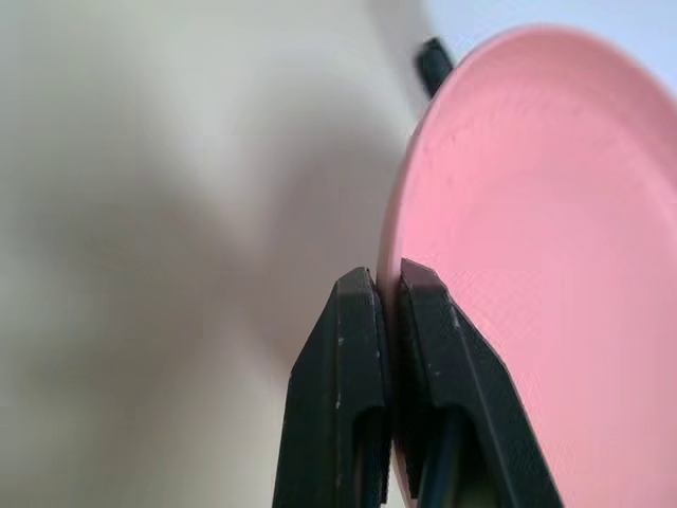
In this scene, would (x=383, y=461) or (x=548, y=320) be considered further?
(x=548, y=320)

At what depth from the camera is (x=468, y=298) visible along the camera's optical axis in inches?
5.04

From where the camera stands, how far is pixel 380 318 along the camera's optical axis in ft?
0.235

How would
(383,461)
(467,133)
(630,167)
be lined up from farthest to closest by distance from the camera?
1. (630,167)
2. (467,133)
3. (383,461)

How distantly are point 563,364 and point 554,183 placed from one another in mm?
68

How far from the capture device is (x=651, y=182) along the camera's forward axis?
0.184 meters

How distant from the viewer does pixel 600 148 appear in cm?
17.2

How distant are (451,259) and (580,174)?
8.4 centimetres

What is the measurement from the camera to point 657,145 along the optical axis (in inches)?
6.99

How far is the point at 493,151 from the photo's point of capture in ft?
0.474

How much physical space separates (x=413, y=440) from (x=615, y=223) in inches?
6.29

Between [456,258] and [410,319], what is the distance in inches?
2.48

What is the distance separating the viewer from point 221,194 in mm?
190

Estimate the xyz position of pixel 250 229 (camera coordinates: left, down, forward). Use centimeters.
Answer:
(3.8, -1.1, 19.4)

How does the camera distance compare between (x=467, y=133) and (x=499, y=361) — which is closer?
(x=499, y=361)

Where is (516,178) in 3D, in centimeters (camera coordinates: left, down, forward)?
(-6.6, -2.7, 15.1)

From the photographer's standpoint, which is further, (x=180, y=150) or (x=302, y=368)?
(x=180, y=150)

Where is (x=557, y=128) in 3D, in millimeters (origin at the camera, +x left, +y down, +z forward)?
(-87, -48, 161)

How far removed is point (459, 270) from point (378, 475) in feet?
0.259

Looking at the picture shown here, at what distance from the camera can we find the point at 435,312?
0.233 ft

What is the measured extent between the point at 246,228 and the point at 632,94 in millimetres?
169

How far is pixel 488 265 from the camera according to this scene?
13.5 centimetres

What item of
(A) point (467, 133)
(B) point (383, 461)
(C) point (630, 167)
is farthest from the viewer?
(C) point (630, 167)
